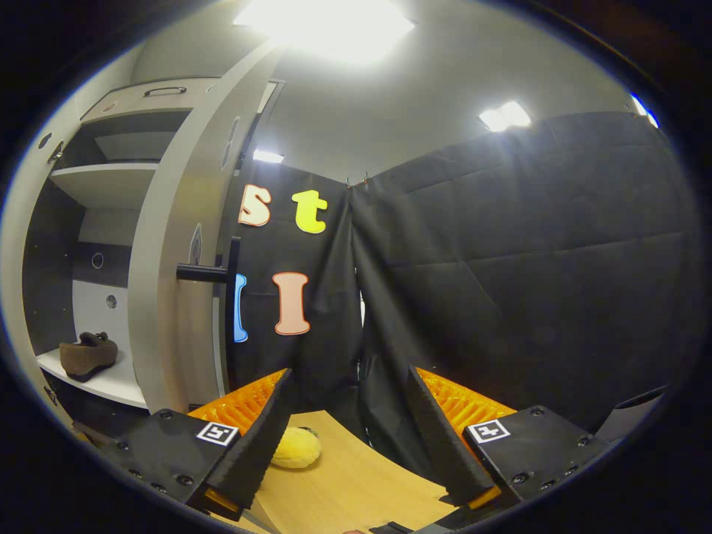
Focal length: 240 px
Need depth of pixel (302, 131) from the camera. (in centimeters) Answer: 111.0 centimeters.
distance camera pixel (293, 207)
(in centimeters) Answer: 106.3 centimeters.
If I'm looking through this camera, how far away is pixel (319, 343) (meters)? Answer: 1.005 meters.
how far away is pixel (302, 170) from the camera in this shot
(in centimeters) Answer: 113.9 centimeters.
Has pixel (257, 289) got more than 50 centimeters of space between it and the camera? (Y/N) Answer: Y.
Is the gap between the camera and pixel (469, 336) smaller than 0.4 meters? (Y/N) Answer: N.
